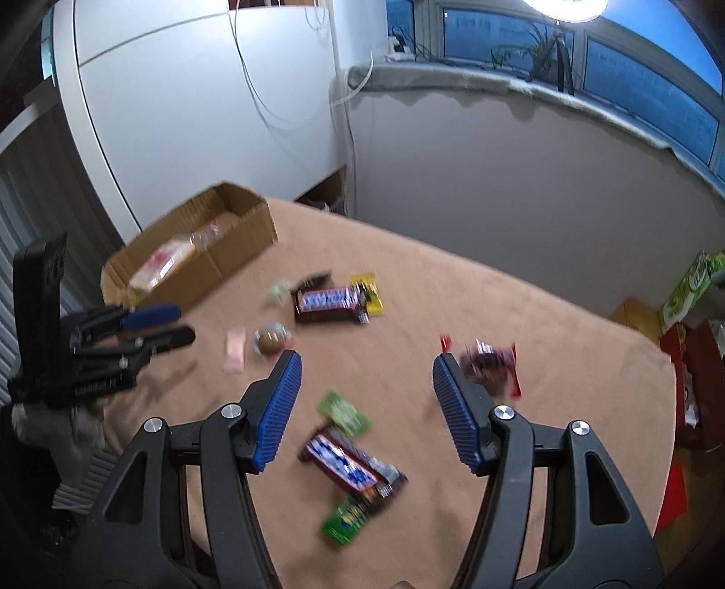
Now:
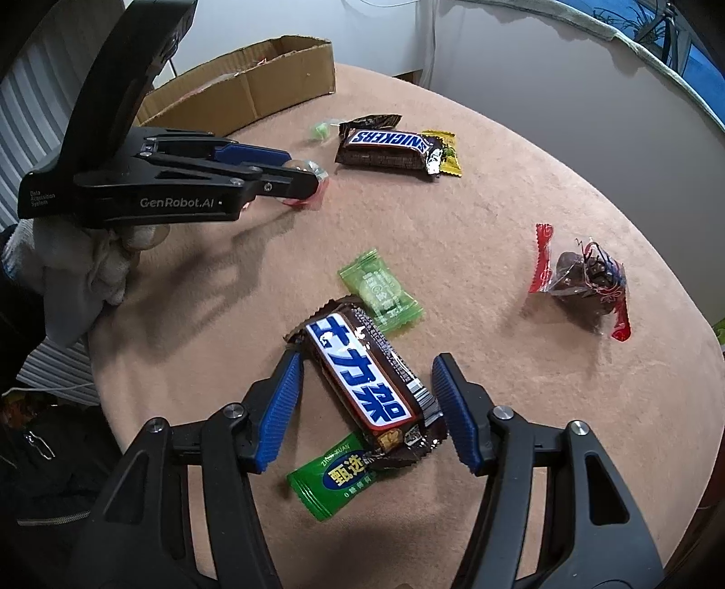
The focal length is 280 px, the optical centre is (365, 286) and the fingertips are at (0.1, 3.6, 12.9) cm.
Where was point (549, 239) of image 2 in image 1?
[449, 350]
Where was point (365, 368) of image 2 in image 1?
[345, 461]
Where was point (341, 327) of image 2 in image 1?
[324, 442]
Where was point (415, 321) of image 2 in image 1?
[369, 428]
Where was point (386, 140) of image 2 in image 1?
[325, 302]
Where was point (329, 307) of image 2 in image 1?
[315, 431]
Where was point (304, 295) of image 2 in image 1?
[300, 426]
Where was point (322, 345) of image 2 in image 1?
[317, 454]
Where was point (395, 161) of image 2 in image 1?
[335, 315]
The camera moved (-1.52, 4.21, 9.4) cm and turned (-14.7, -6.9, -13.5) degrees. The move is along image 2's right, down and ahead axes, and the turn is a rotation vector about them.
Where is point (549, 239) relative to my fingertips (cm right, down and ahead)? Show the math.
Match in image 1: (449, 350)
Lens distortion: too large to triangulate
Depth ≈ 13.7 cm
Right of the camera ≈ 10.9 cm
Down from the camera ≈ -2.8 cm
From the fingertips = (right, down, depth) − fingertips = (10.9, -2.8, 13.7) − (0.1, 3.6, 12.9) = (10.8, -6.4, 0.8) cm
Between the fingers? no
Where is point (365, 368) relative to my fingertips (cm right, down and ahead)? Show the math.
Match in image 1: (345, 461)
Lens distortion: too large to triangulate
Depth ≈ 10.6 cm
Right of the camera = (x − centre x) × depth ÷ focal length = (365 − 365) × 10.6 ÷ 280 = 0.0 cm
Down from the camera = (y − centre y) × depth ÷ focal length = (368 − 286) × 10.6 ÷ 280 = 3.1 cm
From the fingertips = (right, down, depth) − fingertips = (0.0, 3.1, 10.6) − (0.1, 3.6, 12.9) = (-0.1, -0.5, -2.3) cm
Between the fingers? maybe
